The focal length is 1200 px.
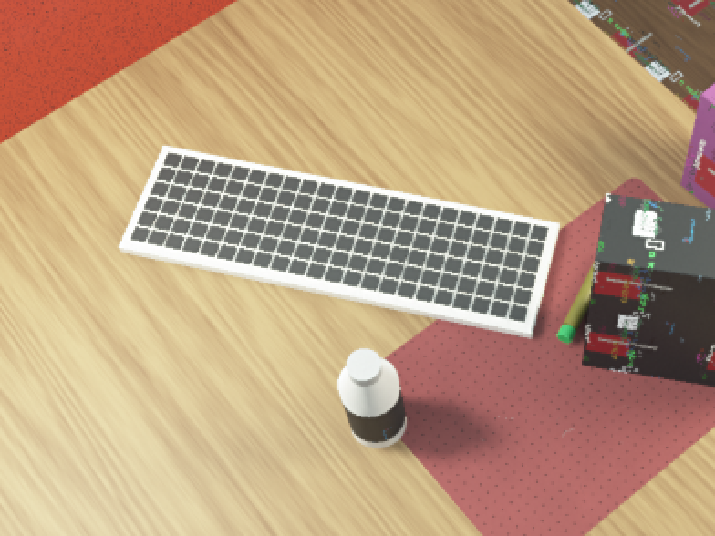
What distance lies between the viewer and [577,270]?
1200 millimetres

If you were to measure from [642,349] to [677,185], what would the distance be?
0.23 meters

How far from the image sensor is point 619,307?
102.8 cm

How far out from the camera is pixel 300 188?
126.6cm

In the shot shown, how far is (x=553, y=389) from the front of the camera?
113.8 cm

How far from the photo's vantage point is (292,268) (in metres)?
1.22

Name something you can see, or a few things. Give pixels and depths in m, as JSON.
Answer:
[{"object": "keyboard", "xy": [345, 239], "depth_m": 1.229}, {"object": "box", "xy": [692, 292], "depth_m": 0.977}, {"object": "bottle", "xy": [373, 400], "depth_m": 1.046}]

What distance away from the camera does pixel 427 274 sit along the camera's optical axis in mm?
1198

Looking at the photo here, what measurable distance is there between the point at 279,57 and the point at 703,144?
49.4cm

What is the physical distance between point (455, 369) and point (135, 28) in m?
0.53

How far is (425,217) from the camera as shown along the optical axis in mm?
1234

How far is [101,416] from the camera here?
46.47 inches

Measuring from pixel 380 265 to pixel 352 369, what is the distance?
202 millimetres

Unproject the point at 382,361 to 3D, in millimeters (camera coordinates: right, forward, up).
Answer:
(22, 1059, -83)

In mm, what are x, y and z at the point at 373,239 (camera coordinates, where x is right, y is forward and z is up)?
(16, 1228, 29)
